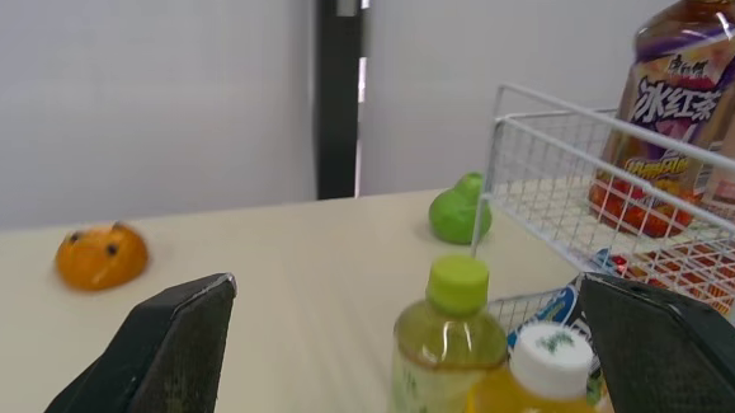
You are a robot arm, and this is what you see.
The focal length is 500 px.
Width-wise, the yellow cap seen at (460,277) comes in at 30 mm.
